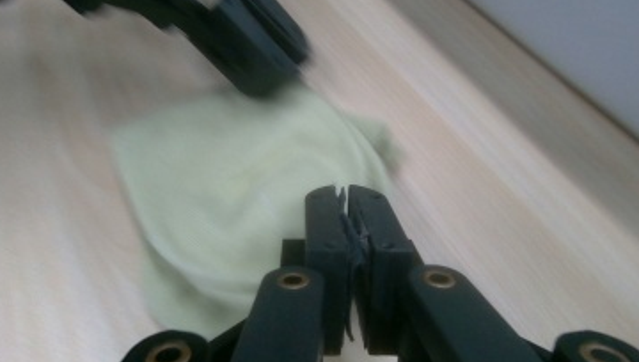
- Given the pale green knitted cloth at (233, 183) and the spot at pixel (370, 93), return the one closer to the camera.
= pale green knitted cloth at (233, 183)
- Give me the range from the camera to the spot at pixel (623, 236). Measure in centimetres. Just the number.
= 13
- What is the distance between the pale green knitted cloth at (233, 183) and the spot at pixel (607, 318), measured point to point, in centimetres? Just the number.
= 13
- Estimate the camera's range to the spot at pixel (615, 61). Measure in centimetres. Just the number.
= 14
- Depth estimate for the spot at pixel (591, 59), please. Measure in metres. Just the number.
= 0.14
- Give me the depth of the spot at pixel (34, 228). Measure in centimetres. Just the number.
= 14
